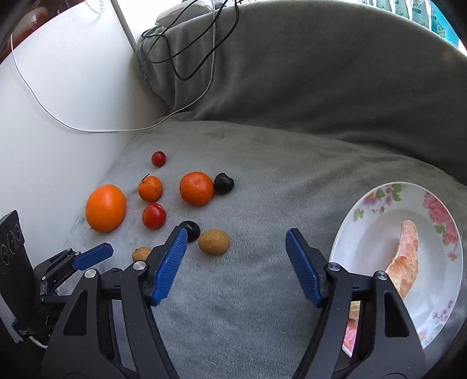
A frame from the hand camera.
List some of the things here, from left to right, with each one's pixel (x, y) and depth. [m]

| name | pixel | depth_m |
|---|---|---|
| orange fruit | [105, 208] | 0.203 |
| orange fruit | [150, 188] | 0.225 |
| red cherry tomato | [154, 215] | 0.200 |
| red cherry tomato | [158, 158] | 0.273 |
| black round fruit | [193, 230] | 0.184 |
| orange fruit | [196, 188] | 0.200 |
| black round fruit | [223, 184] | 0.210 |

